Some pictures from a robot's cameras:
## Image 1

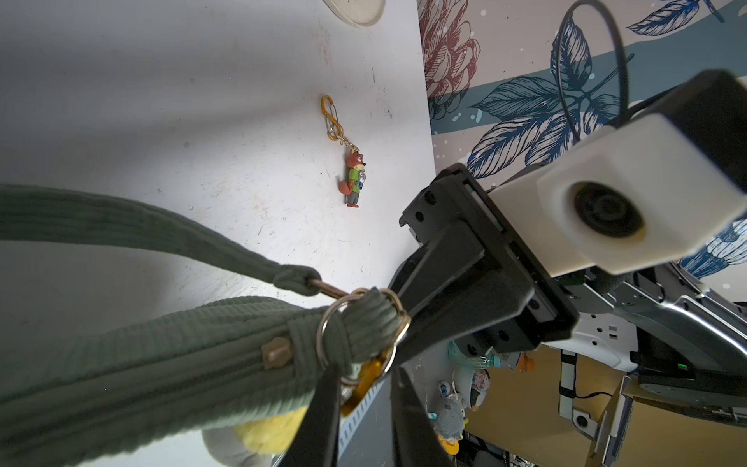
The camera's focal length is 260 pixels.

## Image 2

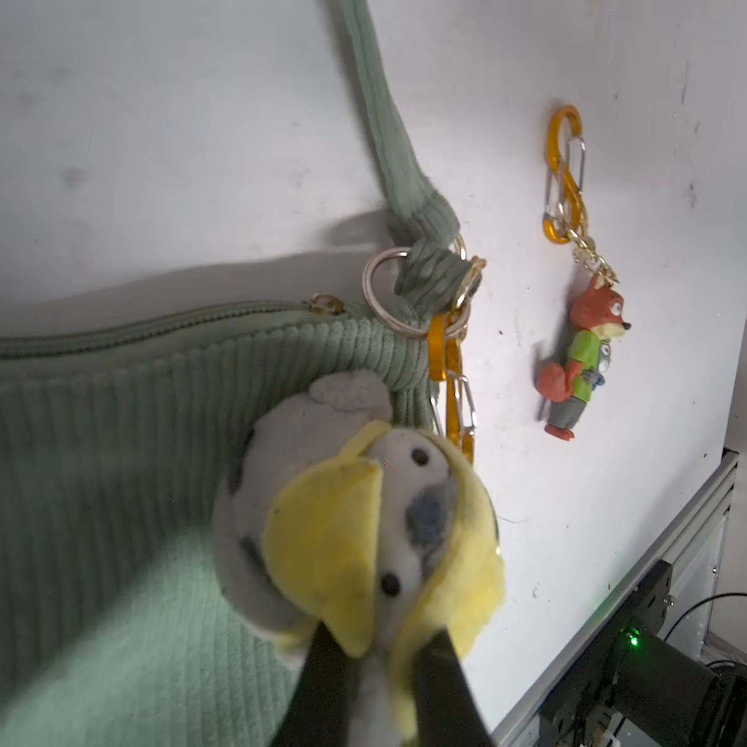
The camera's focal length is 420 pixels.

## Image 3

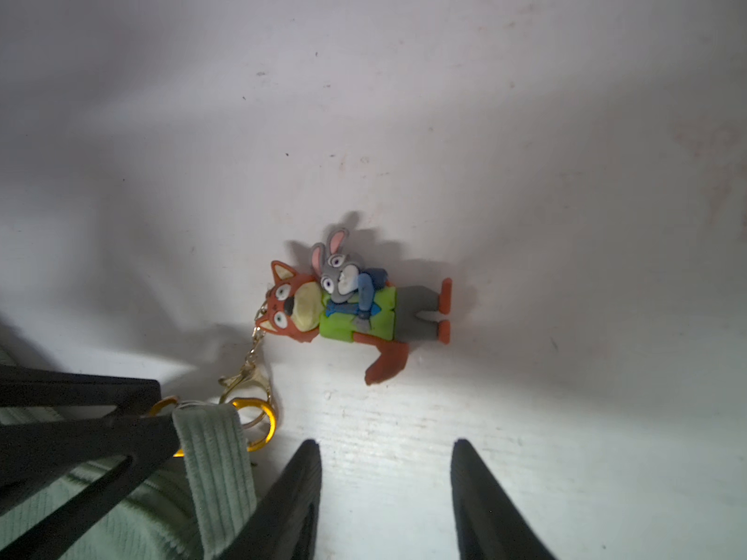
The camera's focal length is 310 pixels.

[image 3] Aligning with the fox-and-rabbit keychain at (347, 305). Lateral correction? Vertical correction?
left 0.6 in, up 1.1 in
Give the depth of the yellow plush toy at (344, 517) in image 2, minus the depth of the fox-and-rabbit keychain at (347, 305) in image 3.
-1.6 in
